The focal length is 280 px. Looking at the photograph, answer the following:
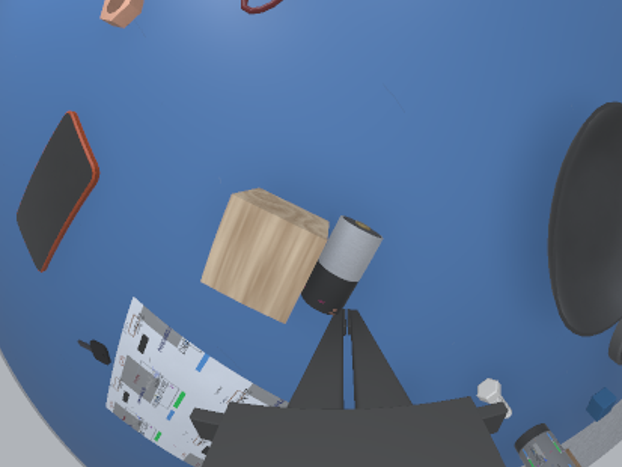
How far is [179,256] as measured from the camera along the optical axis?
17.4 centimetres

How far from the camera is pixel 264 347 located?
0.184 meters

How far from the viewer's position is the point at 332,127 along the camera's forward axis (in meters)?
0.148

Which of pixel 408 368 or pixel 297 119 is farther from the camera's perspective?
pixel 408 368

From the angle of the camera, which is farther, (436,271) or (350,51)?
(436,271)

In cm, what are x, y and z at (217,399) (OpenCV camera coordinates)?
(-8.4, 14.3, 20.2)

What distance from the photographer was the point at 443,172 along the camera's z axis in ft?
0.486

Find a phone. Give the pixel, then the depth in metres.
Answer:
(56, 190), 0.165 metres

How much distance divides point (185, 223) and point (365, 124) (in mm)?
127

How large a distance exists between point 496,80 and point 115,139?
266mm

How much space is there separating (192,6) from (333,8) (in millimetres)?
100

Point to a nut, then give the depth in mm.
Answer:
(127, 9), 125 mm

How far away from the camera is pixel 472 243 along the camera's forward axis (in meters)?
0.156

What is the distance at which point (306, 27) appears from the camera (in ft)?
0.445

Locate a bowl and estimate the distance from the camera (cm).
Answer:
(606, 219), 13.5 cm

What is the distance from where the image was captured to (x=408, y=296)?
0.546 feet

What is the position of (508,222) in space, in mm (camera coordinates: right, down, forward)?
(130, -7, 150)

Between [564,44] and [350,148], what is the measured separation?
8.00 inches

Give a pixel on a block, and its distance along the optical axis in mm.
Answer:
(264, 252), 119 mm

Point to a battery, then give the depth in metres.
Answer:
(341, 265), 0.139 metres

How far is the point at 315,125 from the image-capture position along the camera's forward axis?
0.149 meters

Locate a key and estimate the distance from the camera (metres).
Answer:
[98,350], 0.203 metres

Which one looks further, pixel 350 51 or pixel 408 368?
pixel 408 368
